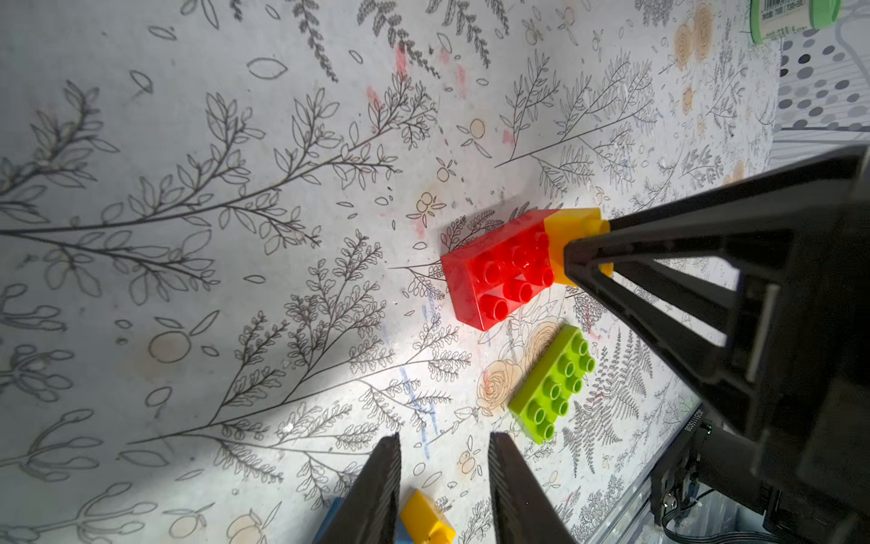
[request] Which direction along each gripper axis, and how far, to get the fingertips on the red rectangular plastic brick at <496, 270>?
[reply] To touch the red rectangular plastic brick at <496, 270>, the robot must shift its gripper 0.023 meters to the right, 0.031 meters up and 0.052 meters forward.
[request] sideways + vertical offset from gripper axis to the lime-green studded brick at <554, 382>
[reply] To line the gripper up with the lime-green studded brick at <554, 382> in its own frame, it should move 0.066 meters to the right and 0.044 meters down.
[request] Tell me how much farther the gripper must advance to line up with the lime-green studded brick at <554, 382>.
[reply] Depth-wise, along the approach, the lime-green studded brick at <554, 382> lies in front of the fingers by 0.069 meters.
